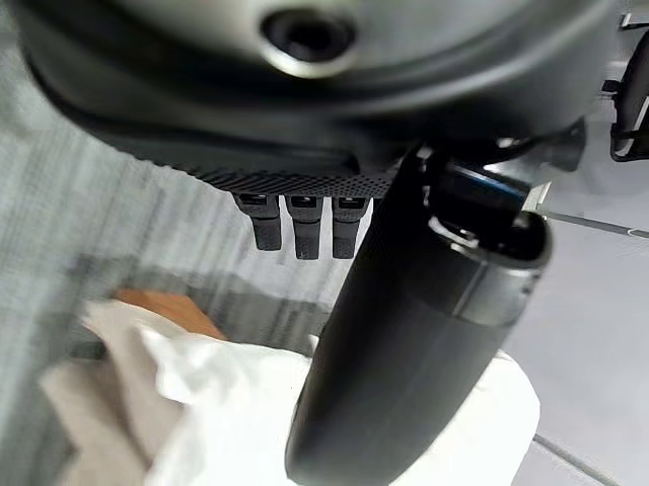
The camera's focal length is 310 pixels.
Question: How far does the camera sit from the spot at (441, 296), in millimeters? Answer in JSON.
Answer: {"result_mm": 56}

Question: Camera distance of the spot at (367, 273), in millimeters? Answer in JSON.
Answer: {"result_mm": 65}

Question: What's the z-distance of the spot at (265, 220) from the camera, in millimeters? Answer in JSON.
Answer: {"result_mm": 165}

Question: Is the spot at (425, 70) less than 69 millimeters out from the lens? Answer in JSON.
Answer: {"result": true}

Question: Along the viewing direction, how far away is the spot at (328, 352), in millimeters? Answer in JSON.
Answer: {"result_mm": 73}

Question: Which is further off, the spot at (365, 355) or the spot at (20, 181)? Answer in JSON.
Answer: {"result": "spot at (20, 181)"}

